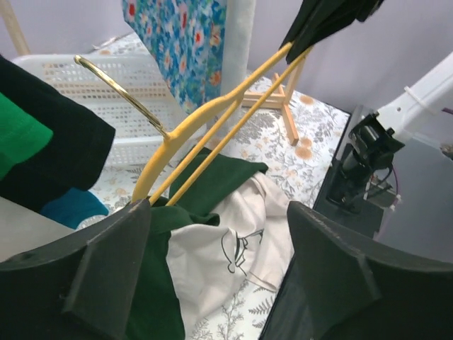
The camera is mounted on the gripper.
What is the Euclidean distance from the gripper fingertips to the cloth seen at (212, 248)? In cm, please.
Answer: 22.9
